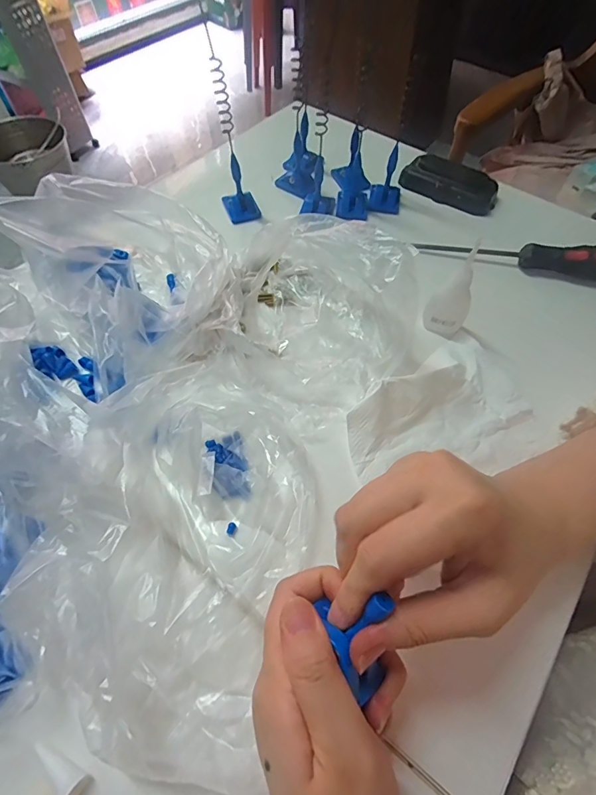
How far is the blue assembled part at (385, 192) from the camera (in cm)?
45.4
